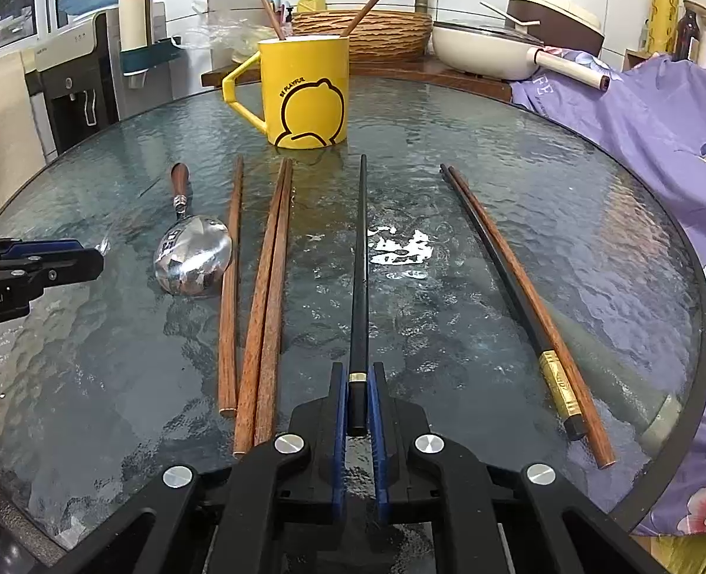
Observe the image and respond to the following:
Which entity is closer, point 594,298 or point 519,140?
point 594,298

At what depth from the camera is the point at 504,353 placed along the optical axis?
149 mm

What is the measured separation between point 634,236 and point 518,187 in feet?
0.359

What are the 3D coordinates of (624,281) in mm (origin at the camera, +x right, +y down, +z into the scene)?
(174, -2, 185)

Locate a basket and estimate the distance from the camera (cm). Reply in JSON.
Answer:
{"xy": [367, 32], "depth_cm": 70.3}

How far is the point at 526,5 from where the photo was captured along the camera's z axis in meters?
0.685

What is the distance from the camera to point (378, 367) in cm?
11.7

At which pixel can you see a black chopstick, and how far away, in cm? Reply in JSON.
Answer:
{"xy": [360, 253], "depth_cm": 19.9}

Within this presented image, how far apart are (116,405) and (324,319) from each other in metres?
0.102

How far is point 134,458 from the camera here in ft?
0.354

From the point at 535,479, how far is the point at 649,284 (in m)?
0.204

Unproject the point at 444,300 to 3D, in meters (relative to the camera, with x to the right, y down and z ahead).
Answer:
(0.045, 0.007, 0.174)

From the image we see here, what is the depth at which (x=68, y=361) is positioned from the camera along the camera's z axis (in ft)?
0.451

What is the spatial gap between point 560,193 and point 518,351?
0.639ft

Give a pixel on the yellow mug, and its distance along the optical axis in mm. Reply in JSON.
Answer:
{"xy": [308, 94], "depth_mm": 285}

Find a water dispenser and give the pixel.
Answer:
(72,76)

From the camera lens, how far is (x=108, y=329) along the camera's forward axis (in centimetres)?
15.5

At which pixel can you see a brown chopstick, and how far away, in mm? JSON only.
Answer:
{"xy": [536, 299], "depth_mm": 166}

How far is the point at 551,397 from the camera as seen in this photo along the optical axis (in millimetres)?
131

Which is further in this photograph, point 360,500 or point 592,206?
point 592,206

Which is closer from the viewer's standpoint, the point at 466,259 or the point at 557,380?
the point at 557,380

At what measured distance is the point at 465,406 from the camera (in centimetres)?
13.1
